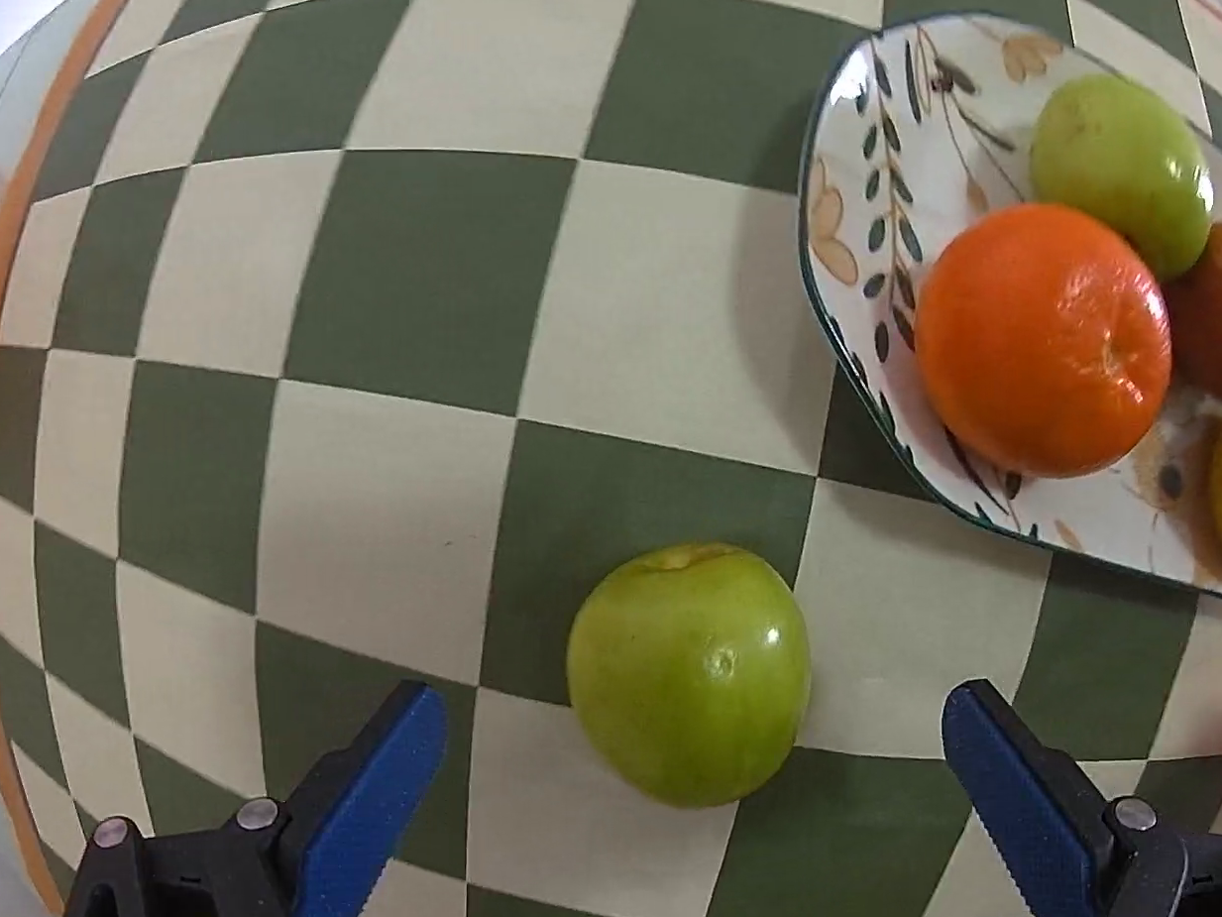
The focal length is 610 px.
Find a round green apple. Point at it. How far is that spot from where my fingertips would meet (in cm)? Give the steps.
Where the fingertips would meet: pixel (690, 665), depth: about 13.1 cm
Round green apple: pixel (690, 672), depth: about 10.9 cm
Ahead = object depth - fingertip depth = 10.9 - 13.1 = -2.2 cm
Right of the fingertips: about 0.0 cm
Down from the fingertips: about -0.4 cm
Distance = sqrt(ahead^2 + right^2 + down^2) = sqrt((-2.2)^2 + 0.0^2 + (-0.4)^2) = 2.2 cm
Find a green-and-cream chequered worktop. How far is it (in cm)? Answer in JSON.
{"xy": [371, 350], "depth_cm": 14.8}
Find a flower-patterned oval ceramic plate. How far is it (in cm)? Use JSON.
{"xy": [861, 162], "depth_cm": 13.1}
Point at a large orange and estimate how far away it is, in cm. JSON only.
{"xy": [1045, 340], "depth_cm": 9.8}
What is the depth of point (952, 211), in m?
0.142
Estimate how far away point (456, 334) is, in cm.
14.9
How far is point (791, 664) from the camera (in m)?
0.118
